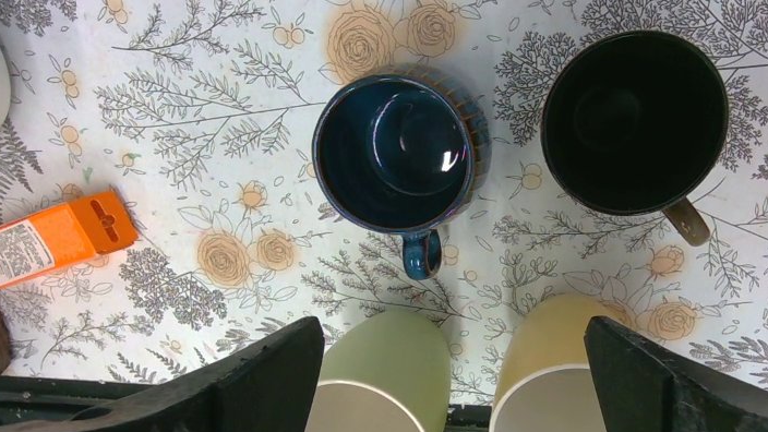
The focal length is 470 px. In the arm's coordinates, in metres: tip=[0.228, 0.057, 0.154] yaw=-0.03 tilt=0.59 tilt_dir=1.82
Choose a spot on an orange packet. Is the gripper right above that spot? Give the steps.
Orange packet: at (80, 229)
Where the gripper would land: (499, 223)
Gap right in the picture: about -0.266 m
Gap up in the picture: about -0.005 m
Picture right, in the arm's axes = (cos(yaw), sin(yaw)) = (cos(-0.03), sin(-0.03)) = (1.000, -0.030)
Picture up, in the arm's axes = (-sin(yaw), cos(yaw)) = (0.030, 1.000)
Move = gap right * picture right + gap up * picture up = -0.266 * (1.000, -0.030) + (-0.005) * (0.030, 1.000) = (-0.266, 0.003) m
Target = tip + move = (0.228, 0.057) + (-0.266, 0.003) = (-0.038, 0.060) m
Distance to move = sqrt((-0.266)^2 + 0.003^2) = 0.266 m
Lined up (within 0.02 m)? 0.266 >= 0.02, so no
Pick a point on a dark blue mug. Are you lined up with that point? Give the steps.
Dark blue mug: at (402, 135)
Where the gripper would land: (499, 223)
Gap right in the picture: about -0.057 m
Gap up in the picture: about 0.051 m
Picture right, in the arm's axes = (cos(yaw), sin(yaw)) = (cos(-0.03), sin(-0.03)) = (1.000, -0.030)
Picture up, in the arm's axes = (-sin(yaw), cos(yaw)) = (0.030, 1.000)
Move = gap right * picture right + gap up * picture up = -0.057 * (1.000, -0.030) + 0.051 * (0.030, 1.000) = (-0.055, 0.053) m
Target = tip + move = (0.228, 0.057) + (-0.055, 0.053) = (0.173, 0.110) m
Distance to move = sqrt((-0.055)^2 + 0.053^2) = 0.076 m
Lined up (within 0.02 m)? 0.076 >= 0.02, so no
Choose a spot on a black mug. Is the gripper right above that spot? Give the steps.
Black mug: at (636, 104)
Where the gripper would land: (499, 223)
Gap right in the picture: about 0.071 m
Gap up in the picture: about 0.068 m
Picture right, in the arm's axes = (cos(yaw), sin(yaw)) = (cos(-0.03), sin(-0.03)) = (1.000, -0.030)
Picture up, in the arm's axes = (-sin(yaw), cos(yaw)) = (0.030, 1.000)
Move = gap right * picture right + gap up * picture up = 0.071 * (1.000, -0.030) + 0.068 * (0.030, 1.000) = (0.073, 0.066) m
Target = tip + move = (0.228, 0.057) + (0.073, 0.066) = (0.301, 0.123) m
Distance to move = sqrt(0.073^2 + 0.066^2) = 0.098 m
Lined up (within 0.02 m)? 0.098 >= 0.02, so no
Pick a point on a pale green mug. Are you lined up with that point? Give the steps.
Pale green mug: at (375, 422)
Where the gripper would land: (499, 223)
Gap right in the picture: about -0.066 m
Gap up in the picture: about -0.112 m
Picture right, in the arm's axes = (cos(yaw), sin(yaw)) = (cos(-0.03), sin(-0.03)) = (1.000, -0.030)
Picture up, in the arm's axes = (-sin(yaw), cos(yaw)) = (0.030, 1.000)
Move = gap right * picture right + gap up * picture up = -0.066 * (1.000, -0.030) + (-0.112) * (0.030, 1.000) = (-0.069, -0.110) m
Target = tip + move = (0.228, 0.057) + (-0.069, -0.110) = (0.159, -0.053) m
Distance to move = sqrt((-0.069)^2 + (-0.110)^2) = 0.130 m
Lined up (within 0.02 m)? 0.130 >= 0.02, so no
